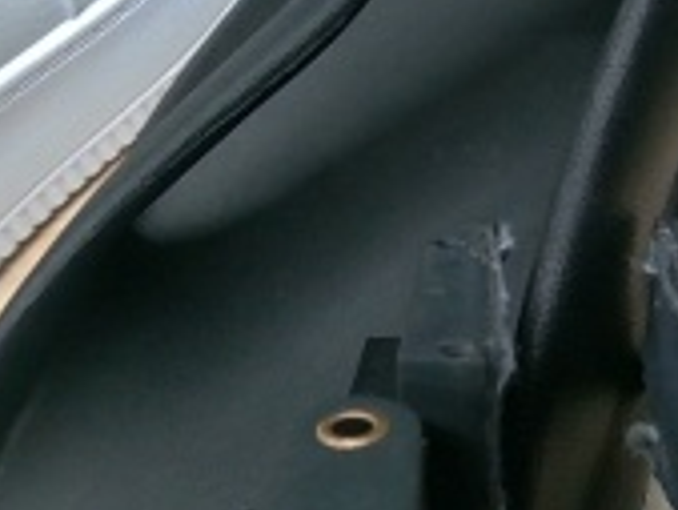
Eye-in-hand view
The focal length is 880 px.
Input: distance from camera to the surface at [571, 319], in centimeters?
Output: Its depth is about 8.7 cm.
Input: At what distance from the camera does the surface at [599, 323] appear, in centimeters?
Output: Looks like 8.9 cm.
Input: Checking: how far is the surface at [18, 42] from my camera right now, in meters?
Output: Its depth is about 0.188 m.
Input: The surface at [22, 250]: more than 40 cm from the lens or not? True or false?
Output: False
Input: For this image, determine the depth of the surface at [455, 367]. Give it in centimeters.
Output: I'd say 7.2 cm.
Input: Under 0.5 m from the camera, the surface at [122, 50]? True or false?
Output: True
